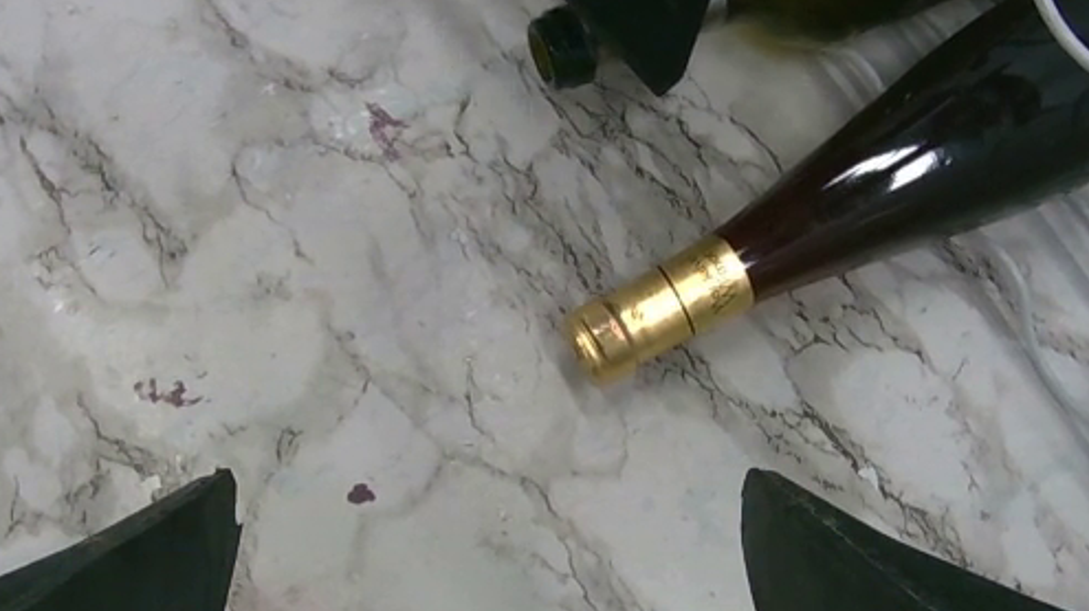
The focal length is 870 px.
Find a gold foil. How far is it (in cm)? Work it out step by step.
Position in the image: (696, 289)
Edge pixels: (578, 354), (742, 264)
Apparent size = sqrt((742 - 578)^2 + (354 - 264)^2) = 187 px
Actual size: about 6.3 cm
Depth = focal length * actual size / apparent size = 870 * 6.3 / 187 = 29.3 cm
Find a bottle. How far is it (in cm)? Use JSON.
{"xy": [993, 124], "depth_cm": 28.7}
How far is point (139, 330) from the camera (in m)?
0.326
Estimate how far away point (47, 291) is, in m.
0.329
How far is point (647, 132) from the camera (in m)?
0.352
